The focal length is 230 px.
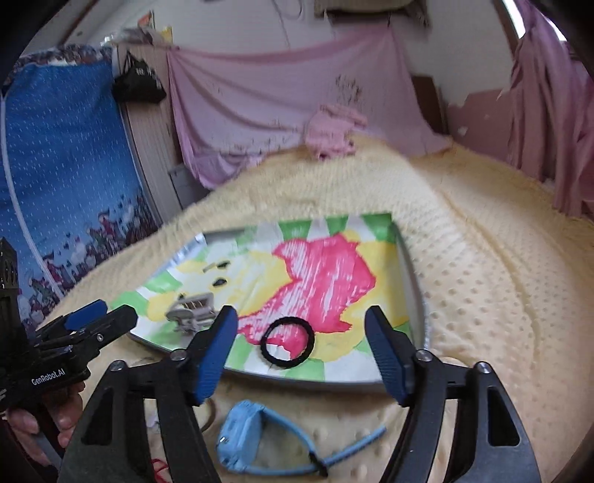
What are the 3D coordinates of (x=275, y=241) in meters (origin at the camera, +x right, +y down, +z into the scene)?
(-0.037, -0.015, 0.367)

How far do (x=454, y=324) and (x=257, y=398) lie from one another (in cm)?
19.2

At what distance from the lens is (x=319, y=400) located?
148 millimetres

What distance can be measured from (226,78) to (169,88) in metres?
0.454

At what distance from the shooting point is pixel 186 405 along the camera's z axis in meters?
0.050

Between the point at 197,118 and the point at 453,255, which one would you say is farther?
the point at 197,118

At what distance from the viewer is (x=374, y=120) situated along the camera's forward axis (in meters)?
1.260

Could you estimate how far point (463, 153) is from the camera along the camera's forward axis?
0.887m

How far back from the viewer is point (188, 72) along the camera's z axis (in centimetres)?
117.5

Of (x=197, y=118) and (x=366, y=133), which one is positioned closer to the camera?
(x=366, y=133)

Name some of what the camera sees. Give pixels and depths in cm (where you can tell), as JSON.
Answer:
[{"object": "tray", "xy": [412, 282], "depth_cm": 20.9}, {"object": "black hair tie", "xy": [288, 343]}, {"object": "blue watch", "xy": [245, 442], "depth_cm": 10.4}]

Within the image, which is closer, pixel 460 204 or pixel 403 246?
pixel 403 246

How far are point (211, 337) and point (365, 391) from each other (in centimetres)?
11.6

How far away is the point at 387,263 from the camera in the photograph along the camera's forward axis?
10.98 inches

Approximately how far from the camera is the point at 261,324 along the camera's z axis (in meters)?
0.231

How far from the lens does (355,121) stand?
3.382 ft

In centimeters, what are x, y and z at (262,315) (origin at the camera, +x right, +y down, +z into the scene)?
(-4.0, 7.2, 24.4)

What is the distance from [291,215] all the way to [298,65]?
1399 millimetres
